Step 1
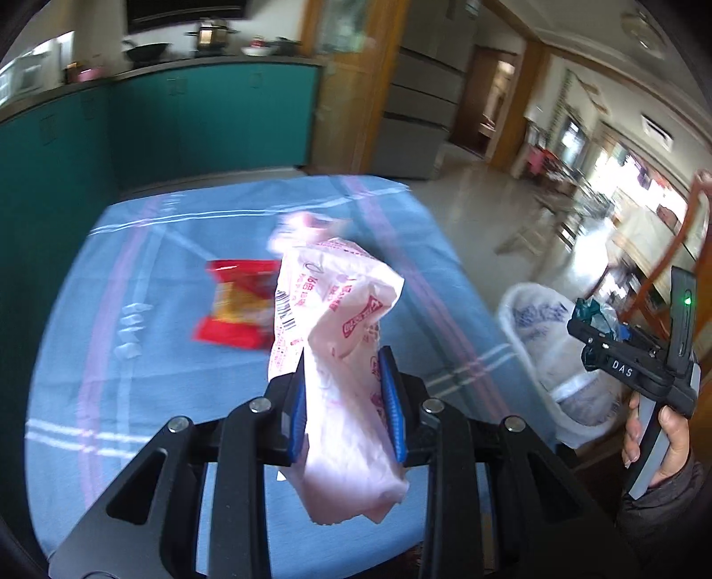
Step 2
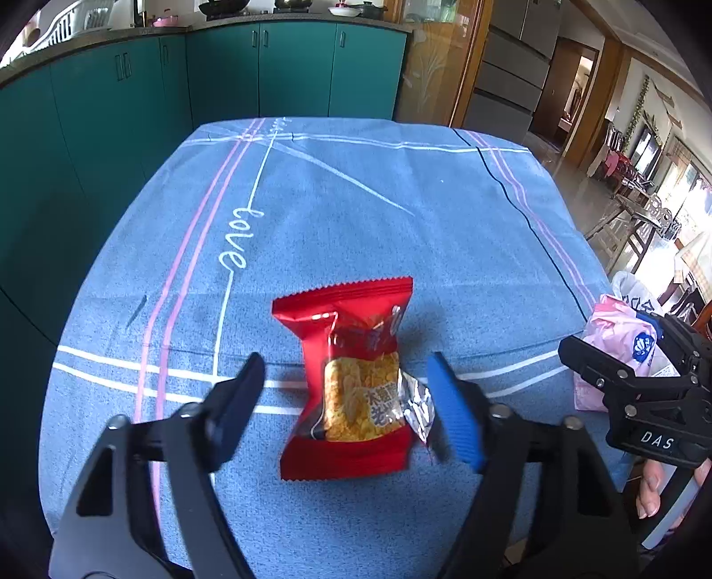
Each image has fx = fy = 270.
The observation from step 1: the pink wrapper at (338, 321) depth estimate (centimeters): 10.6
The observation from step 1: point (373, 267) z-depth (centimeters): 12.5
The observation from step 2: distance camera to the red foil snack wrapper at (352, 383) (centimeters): 10.4
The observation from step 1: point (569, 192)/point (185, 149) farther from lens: point (569, 192)
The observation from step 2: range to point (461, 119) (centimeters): 119.1
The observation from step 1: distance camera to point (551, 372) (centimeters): 40.9
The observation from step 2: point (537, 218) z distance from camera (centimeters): 26.3
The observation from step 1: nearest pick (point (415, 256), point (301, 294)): point (301, 294)
